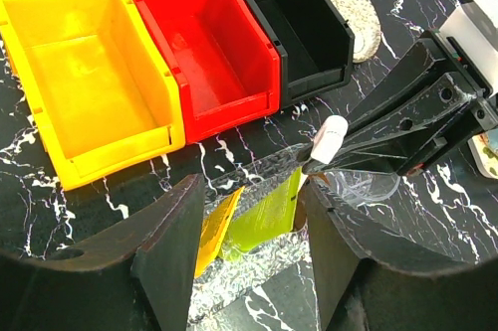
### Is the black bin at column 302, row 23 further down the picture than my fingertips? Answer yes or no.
no

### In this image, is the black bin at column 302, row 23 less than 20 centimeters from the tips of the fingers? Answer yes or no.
no

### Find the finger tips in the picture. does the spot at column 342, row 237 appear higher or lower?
lower

